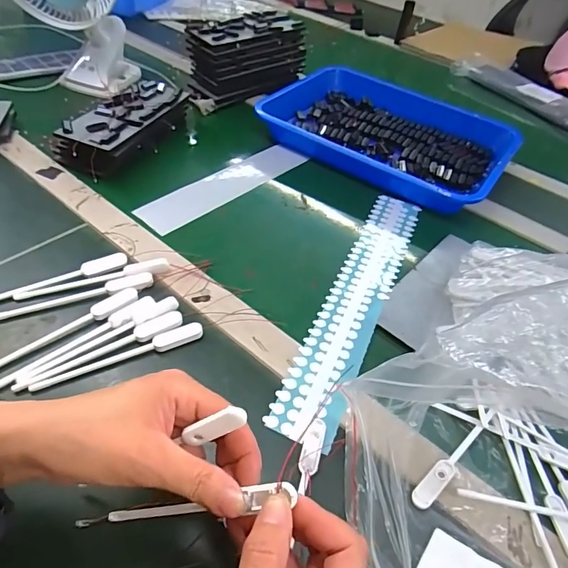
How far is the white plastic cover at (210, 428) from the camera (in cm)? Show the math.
Edge pixels: (178, 444), (245, 410)
Physical span ~ 4.4 cm
Apparent span = sqrt((245 - 178)**2 + (444 - 410)**2) = 75 px
Focal length ~ 420 px
Distance = focal length * physical span / apparent span = 420 * 4.4 / 75 = 24.6 cm
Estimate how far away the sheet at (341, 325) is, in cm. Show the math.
Edge pixels: (396, 199), (293, 440)
Physical span ~ 28.9 cm
Apparent span = sqrt((396 - 293)**2 + (440 - 199)**2) = 262 px
Distance = focal length * physical span / apparent span = 420 * 28.9 / 262 = 46.3 cm
